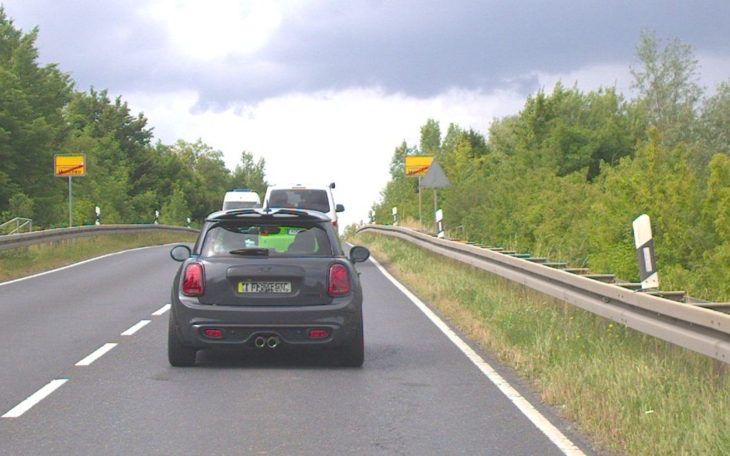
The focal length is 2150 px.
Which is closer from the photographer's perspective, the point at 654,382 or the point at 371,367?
the point at 654,382

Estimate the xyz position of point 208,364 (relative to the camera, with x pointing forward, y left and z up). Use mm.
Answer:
(18617, 1359, -1171)

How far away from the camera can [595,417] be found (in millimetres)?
14437

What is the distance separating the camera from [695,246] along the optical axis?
28.9 meters

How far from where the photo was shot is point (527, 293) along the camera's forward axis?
28.3 meters

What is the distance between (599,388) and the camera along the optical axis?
15362 millimetres

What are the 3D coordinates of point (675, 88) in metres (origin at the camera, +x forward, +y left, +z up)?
(70.69, -10.14, 4.54)

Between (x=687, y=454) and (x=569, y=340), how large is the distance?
7965 mm

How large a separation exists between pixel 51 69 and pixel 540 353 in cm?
5680

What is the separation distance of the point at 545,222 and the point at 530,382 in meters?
26.5

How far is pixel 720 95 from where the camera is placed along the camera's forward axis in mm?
71482

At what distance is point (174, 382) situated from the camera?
17.6 metres

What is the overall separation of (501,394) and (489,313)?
8.94 metres

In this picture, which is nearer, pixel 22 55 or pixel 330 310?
pixel 330 310

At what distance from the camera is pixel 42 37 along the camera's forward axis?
245 ft

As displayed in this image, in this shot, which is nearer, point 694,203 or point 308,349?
point 308,349

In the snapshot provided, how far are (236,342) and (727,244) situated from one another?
10.2 m

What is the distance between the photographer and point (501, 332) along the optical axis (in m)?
22.8

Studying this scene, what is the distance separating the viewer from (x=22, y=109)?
2825 inches

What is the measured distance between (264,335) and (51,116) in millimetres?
57129

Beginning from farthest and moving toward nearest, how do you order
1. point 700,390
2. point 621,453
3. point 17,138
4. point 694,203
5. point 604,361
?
1. point 17,138
2. point 694,203
3. point 604,361
4. point 700,390
5. point 621,453

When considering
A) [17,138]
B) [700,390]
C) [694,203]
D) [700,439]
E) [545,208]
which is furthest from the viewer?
[17,138]

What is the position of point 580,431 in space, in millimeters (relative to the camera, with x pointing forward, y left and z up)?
(14028, -1404, -1318)
